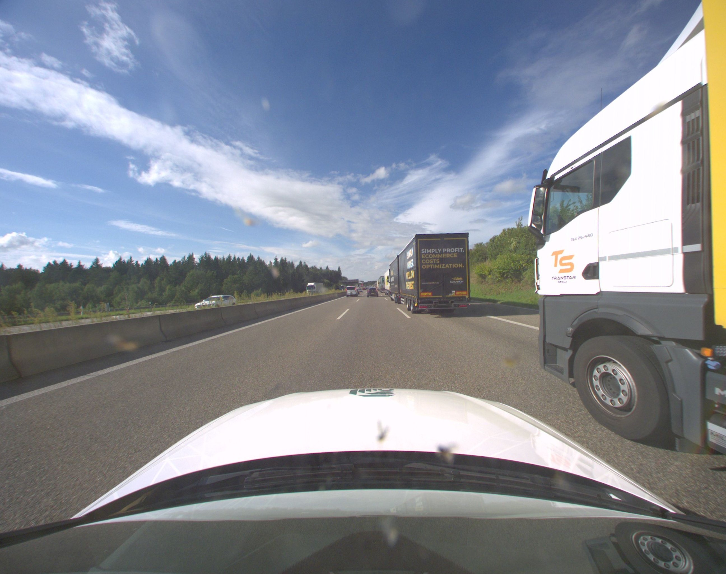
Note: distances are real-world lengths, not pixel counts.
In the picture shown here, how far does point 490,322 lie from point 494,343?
4272 millimetres

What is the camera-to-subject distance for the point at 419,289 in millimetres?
12992

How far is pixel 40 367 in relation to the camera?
5.37 m

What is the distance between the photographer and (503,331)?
28.7 feet

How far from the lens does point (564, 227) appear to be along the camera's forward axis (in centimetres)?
351

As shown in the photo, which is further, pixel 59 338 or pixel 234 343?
pixel 234 343

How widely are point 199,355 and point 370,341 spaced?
4298 mm

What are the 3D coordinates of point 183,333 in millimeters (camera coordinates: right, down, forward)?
(-6385, 1631, 9418)

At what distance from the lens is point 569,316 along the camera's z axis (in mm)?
3379

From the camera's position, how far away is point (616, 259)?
9.13 feet

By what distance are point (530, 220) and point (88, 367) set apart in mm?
8697

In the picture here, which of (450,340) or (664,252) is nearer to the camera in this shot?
(664,252)

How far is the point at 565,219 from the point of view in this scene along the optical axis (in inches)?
145

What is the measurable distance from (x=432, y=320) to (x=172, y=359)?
377 inches

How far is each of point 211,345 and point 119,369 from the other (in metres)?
2.27

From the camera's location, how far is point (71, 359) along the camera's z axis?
19.4ft

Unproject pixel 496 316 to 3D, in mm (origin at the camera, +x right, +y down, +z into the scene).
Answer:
(6027, 1438, 12773)

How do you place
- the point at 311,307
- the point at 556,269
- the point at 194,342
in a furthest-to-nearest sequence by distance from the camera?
the point at 311,307 > the point at 194,342 > the point at 556,269

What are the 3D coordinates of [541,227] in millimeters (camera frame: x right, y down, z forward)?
(2542, -835, 3976)

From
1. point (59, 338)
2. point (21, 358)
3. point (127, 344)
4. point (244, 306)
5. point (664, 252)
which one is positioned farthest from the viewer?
point (244, 306)

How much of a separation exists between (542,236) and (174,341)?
32.7 ft

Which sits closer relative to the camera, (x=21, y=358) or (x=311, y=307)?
(x=21, y=358)

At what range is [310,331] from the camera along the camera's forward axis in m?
9.85
